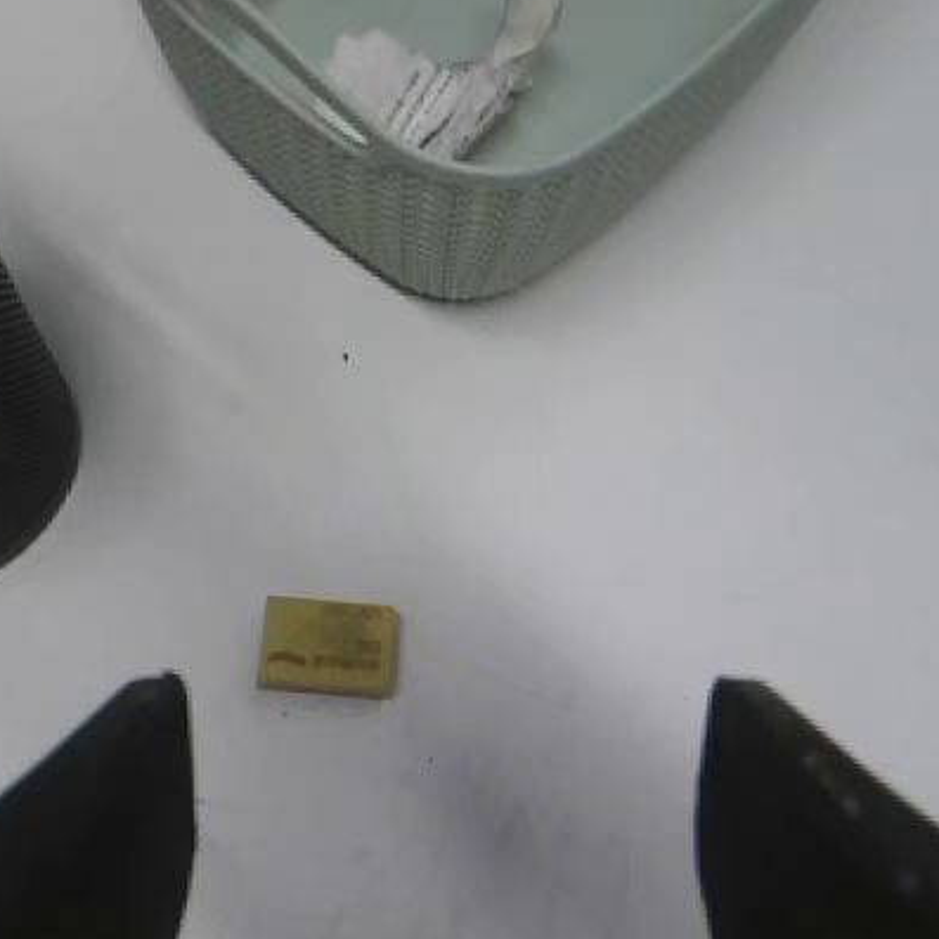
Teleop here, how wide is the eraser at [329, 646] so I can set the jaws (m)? Close to 0.022m.
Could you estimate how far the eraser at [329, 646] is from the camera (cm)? That's 28.4cm.
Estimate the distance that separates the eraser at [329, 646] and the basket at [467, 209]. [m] I get 0.110m.
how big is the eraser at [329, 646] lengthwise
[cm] I'd put the eraser at [329, 646] at 3.3cm.
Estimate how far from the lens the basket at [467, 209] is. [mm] Maybe 255mm.
